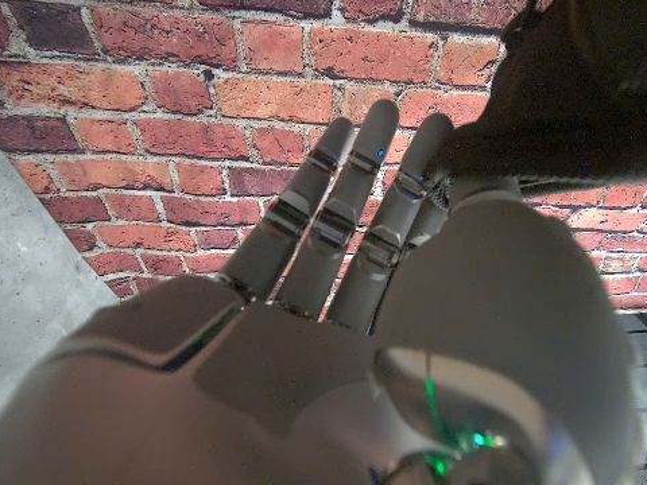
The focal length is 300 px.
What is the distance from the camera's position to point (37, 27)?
18.91 inches

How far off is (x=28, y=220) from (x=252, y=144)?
573mm

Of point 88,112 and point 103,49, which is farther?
point 88,112

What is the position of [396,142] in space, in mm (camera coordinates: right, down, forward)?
(136, -167, 534)

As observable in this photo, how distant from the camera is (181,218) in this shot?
66.3 cm

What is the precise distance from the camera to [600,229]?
0.626 m

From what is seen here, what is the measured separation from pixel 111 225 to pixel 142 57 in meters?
0.336

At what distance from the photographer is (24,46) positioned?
1.622 feet

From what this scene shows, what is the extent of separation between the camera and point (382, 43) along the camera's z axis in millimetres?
451

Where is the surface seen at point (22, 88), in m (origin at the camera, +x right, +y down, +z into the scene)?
(-0.442, -0.212, 0.527)

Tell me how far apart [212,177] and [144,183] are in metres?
0.129

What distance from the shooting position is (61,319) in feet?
2.760

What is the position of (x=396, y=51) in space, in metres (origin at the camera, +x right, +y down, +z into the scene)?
(0.115, -0.268, 0.455)

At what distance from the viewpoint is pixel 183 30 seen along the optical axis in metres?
0.471

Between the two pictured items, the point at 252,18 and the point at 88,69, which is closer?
the point at 252,18

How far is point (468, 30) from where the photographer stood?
43.0 centimetres

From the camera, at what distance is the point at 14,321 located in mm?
724

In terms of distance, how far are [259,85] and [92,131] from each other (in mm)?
294

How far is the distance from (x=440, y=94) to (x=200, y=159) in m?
0.432

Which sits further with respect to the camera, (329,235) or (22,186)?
(22,186)

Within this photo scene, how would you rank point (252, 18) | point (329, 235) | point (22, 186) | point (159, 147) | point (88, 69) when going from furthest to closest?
1. point (22, 186)
2. point (159, 147)
3. point (88, 69)
4. point (252, 18)
5. point (329, 235)

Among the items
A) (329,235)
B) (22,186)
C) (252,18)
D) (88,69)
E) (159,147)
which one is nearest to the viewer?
(329,235)

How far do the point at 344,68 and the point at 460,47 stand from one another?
180 millimetres
